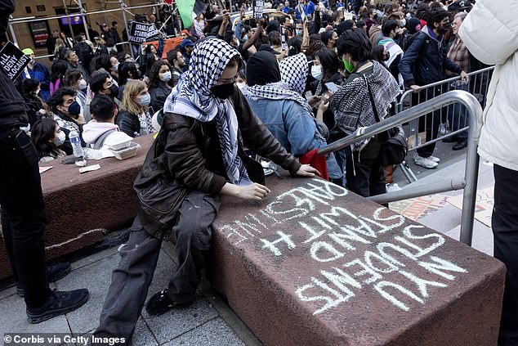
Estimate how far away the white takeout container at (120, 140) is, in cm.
345.1
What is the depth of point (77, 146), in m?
3.514
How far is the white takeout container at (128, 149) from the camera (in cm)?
343.4
